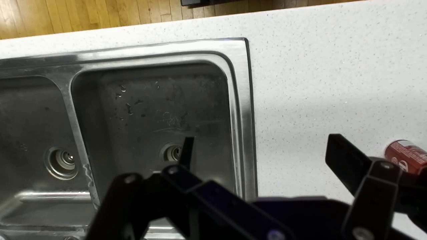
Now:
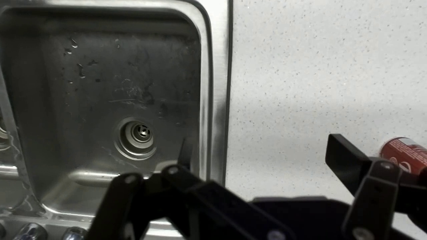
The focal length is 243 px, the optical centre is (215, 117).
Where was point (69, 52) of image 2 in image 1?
[119, 95]
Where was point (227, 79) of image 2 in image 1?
[251, 108]
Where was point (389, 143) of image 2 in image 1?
[390, 145]
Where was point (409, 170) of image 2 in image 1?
[407, 169]
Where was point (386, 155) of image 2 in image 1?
[389, 156]
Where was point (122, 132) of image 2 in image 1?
[165, 156]
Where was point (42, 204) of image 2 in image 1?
hidden
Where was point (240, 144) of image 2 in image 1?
[267, 157]
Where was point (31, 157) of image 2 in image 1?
[99, 183]
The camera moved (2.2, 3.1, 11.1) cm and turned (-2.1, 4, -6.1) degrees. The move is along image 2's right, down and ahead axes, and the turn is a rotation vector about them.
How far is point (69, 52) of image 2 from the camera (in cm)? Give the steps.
Match in image 1: (119, 95)
Lens distortion: small
Corrected for the turn = (119, 95) rotated by (2.1, -4, 6.1) degrees = (102, 74)
Disparity in x = 102 − 69 = 33 px
Pixels from centre = 102 − 215 = -113 px
Depth = (focal length × move right − pixels from centre × move ahead) / disparity = (243 × 2.2 − (-113) × 11.1) / 33 = (534.6 − (-1254.3)) / 33 = 1788.9 / 33 = 54.2 cm
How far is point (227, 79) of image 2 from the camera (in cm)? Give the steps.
Match in image 1: (251, 108)
Lens distortion: small
Corrected for the turn = (251, 108) rotated by (2.1, -4, 6.1) degrees = (235, 102)
Disparity in y = 102 − 79 = 23 px
Pixels from centre = 102 − 117 = -15 px
Depth = (focal length × move down − pixels from centre × move ahead) / disparity = (243 × 3.1 − (-15) × 11.1) / 23 = (753.3 − (-166.5)) / 23 = 919.8 / 23 = 40.0 cm
